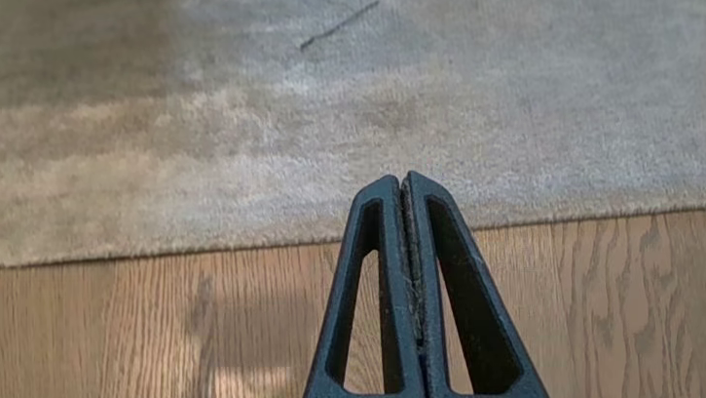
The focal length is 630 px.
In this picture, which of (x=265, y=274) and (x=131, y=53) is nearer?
(x=265, y=274)

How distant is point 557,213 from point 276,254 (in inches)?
12.31

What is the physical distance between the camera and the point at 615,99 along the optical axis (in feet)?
2.381

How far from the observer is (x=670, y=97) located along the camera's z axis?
0.723m

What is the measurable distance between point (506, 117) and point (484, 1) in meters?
0.155

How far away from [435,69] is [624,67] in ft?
0.719

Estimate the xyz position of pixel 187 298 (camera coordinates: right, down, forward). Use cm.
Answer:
(-18.3, 11.1, 68.7)

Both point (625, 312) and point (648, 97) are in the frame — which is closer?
point (625, 312)

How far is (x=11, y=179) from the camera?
28.71 inches

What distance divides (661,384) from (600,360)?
0.064 m

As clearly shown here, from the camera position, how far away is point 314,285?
2.238 feet

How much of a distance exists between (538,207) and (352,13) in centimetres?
32.4

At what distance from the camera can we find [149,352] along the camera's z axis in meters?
0.672

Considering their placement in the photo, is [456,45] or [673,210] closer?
[673,210]

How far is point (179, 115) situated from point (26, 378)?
33.6cm

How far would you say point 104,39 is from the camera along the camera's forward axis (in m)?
0.780

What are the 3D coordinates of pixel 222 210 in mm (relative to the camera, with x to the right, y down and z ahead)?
(-148, 14, 707)

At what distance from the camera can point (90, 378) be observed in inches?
26.24

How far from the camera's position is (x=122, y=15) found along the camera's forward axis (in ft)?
2.590

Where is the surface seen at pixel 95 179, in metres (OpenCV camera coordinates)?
(-0.298, -0.021, 0.724)

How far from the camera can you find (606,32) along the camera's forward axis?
75.2 centimetres
